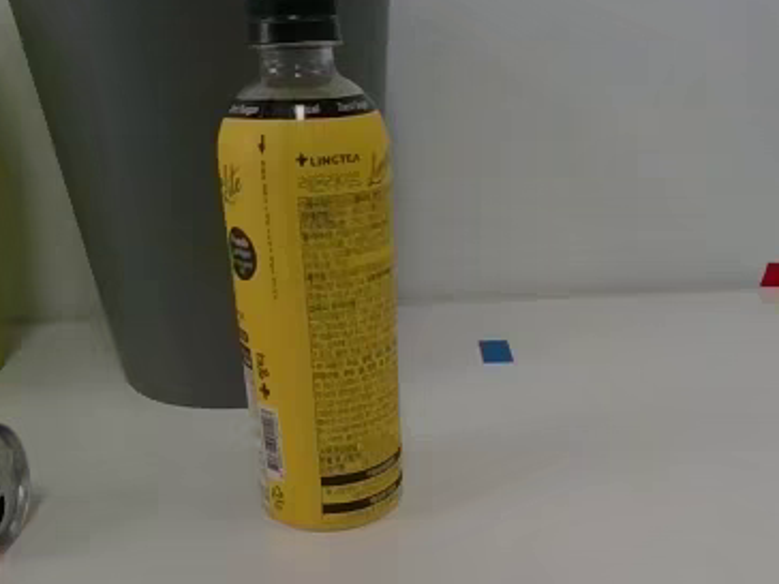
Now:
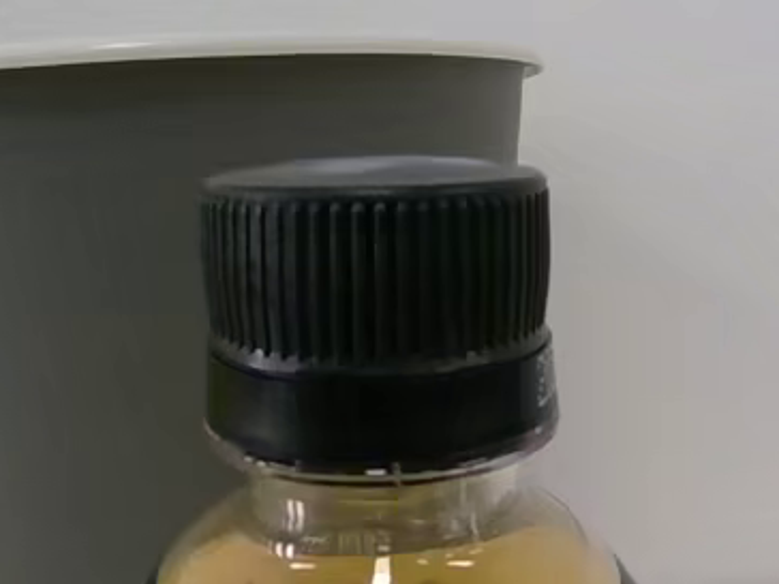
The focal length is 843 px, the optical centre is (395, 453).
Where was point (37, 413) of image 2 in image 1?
[166, 97]
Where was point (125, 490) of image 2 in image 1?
[204, 138]
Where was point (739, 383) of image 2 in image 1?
[541, 149]
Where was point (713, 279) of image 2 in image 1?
[523, 78]
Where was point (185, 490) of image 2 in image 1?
hidden
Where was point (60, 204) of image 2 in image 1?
out of view
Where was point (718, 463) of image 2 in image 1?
[530, 203]
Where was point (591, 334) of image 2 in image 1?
[450, 114]
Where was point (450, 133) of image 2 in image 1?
out of view
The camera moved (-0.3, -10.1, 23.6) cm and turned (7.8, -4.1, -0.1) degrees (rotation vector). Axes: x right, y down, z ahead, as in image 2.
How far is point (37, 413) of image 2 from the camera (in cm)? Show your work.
Match in image 1: (166, 97)
Lens distortion: small
With the camera's turn undone = (166, 97) rotated by (-7.8, 4.1, 0.1) degrees = (239, 230)
Parallax in x = 239 - 37 = 202 px
Pixels from centre = 239 - 395 = -156 px
Depth = (focal length * move right - pixels from centre * move ahead) / parallax = (843 * (-0.3) - (-156) * 23.6) / 202 = (-252.9 - (-3681.6)) / 202 = 3428.7 / 202 = 17.0 cm
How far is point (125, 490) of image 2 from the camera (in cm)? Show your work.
Match in image 1: (204, 138)
Lens distortion: small
With the camera's turn undone = (204, 138) rotated by (-7.8, 4.1, 0.1) degrees = (273, 266)
Parallax in y = 266 - 490 = -224 px
Pixels from centre = 266 - 453 = -187 px
Depth = (focal length * move down - pixels from centre * move ahead) / parallax = (843 * (-10.1) - (-187) * 23.6) / (-224) = (-8514.3 - (-4413.2)) / (-224) = -4101.1 / (-224) = 18.3 cm
